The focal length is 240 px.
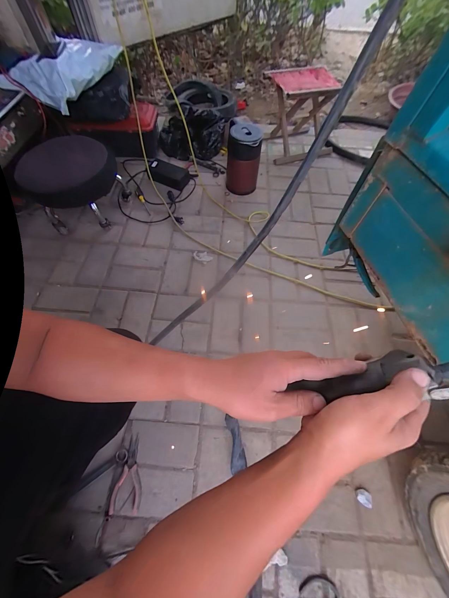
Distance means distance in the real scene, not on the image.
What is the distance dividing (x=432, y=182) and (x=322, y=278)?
1.921ft

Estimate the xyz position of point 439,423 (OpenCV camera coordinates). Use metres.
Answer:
(0.562, 0.327, 0.615)

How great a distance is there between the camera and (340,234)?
1.756 feet

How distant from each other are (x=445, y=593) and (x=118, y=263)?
1.19 metres

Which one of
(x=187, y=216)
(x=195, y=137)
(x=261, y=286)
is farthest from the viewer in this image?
(x=195, y=137)

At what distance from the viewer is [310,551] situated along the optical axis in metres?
0.52

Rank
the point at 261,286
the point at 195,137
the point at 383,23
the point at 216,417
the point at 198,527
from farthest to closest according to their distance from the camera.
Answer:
the point at 195,137
the point at 261,286
the point at 216,417
the point at 383,23
the point at 198,527

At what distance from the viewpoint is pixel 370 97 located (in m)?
1.68

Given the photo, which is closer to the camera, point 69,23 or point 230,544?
point 230,544

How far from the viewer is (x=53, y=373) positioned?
0.896ft

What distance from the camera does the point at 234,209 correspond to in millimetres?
1063

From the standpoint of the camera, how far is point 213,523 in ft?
0.70

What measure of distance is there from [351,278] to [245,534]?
0.85 metres

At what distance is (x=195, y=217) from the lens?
1.01 metres

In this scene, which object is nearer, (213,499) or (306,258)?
(213,499)

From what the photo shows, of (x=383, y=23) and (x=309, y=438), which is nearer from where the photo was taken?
(x=309, y=438)

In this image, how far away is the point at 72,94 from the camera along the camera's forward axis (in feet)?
2.68

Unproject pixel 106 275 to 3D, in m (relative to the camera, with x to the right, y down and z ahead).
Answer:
(-0.425, -0.083, 0.845)

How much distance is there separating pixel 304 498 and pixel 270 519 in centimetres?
3.4

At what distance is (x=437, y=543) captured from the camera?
1.592 feet

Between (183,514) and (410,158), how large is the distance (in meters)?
0.52

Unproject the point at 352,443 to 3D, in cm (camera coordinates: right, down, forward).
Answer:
(10.3, 11.6, 18.9)

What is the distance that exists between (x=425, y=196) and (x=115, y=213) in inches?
39.36
